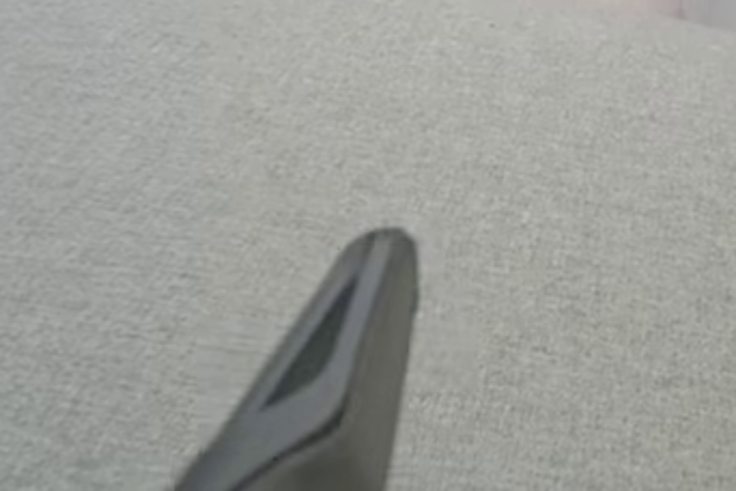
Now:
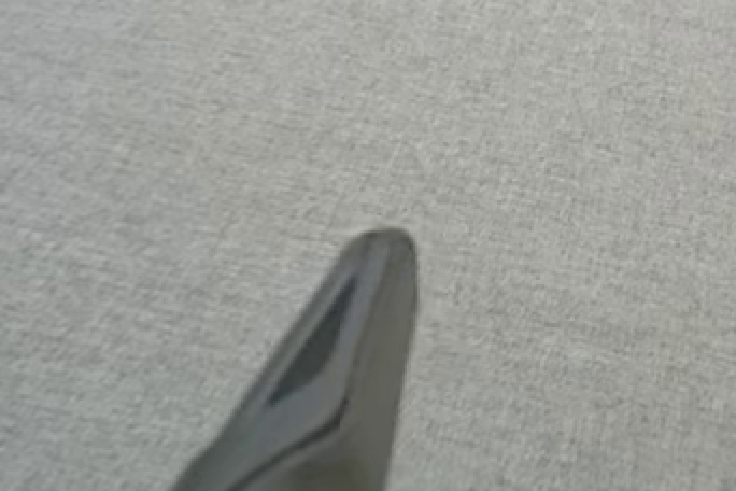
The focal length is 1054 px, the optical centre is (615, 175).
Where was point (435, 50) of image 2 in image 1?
hidden
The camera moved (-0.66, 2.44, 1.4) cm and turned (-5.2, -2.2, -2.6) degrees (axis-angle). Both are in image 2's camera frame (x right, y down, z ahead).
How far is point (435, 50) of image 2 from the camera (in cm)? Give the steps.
In image 1: hidden, so can't triangulate
Depth by eye: about 25.6 cm
